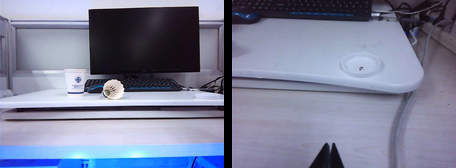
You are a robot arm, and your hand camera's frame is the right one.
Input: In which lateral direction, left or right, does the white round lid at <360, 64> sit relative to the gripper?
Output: right
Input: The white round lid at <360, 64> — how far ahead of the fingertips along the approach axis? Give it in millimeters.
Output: 200mm
